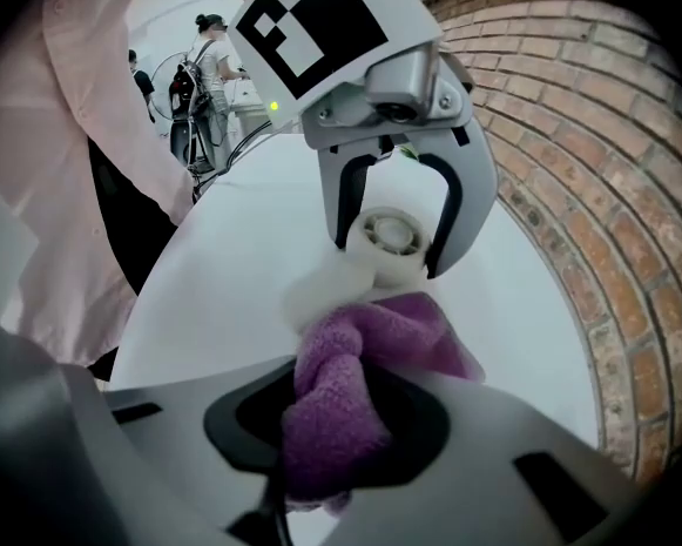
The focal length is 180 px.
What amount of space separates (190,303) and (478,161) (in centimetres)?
22.2

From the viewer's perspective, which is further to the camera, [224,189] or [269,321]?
[224,189]

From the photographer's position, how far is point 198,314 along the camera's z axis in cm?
11.8

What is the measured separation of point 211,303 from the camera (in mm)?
126

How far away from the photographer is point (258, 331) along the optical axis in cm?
12.1

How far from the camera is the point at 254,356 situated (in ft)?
0.364

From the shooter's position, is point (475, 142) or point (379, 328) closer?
point (475, 142)

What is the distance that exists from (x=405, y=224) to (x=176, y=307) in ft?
0.701

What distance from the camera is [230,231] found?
0.571 ft

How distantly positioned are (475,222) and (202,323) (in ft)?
0.666

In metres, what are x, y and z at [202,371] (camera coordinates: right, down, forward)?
(-0.097, 0.071, 0.096)

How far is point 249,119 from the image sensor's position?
53.33 inches

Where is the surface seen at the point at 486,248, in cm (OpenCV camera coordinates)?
(21.7, -3.5, 22.4)

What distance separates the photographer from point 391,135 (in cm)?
8.6

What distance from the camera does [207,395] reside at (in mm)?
97

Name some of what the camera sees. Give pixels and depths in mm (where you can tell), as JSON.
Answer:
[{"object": "fan", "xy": [390, 231], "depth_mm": 142}, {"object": "bunched purple cloth", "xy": [333, 403]}]

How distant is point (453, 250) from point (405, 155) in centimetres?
41.3

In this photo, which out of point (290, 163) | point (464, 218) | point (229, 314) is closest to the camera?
point (464, 218)
